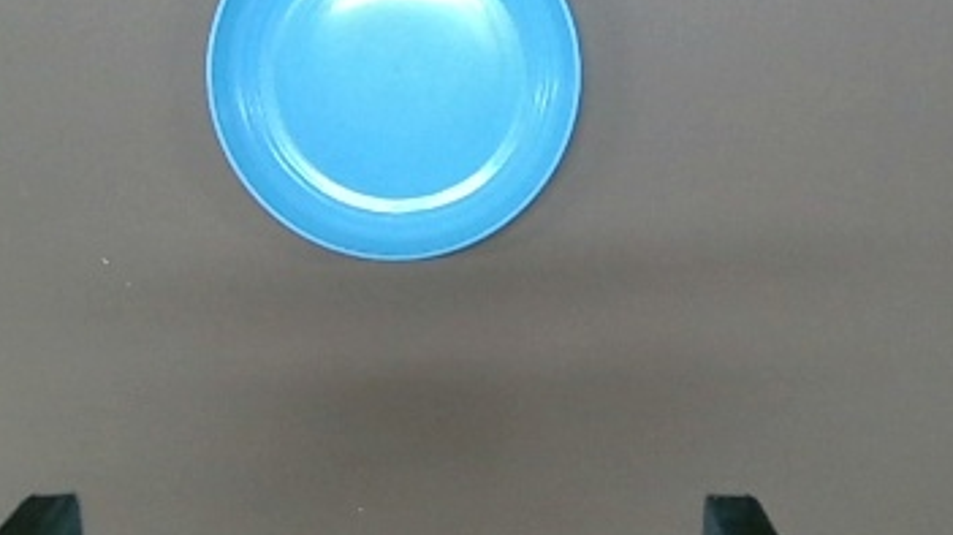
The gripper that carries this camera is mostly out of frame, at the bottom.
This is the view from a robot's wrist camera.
- side offset from the gripper to the blue plate located at (395, 71) (mm; use signs: + is right): -27
- the blue plate located at (395, 71) forward distance from tips along the gripper's axis (mm): 416
- wrist cam up-down from the gripper axis to the blue plate located at (395, 71) (mm; count down as positive): -52
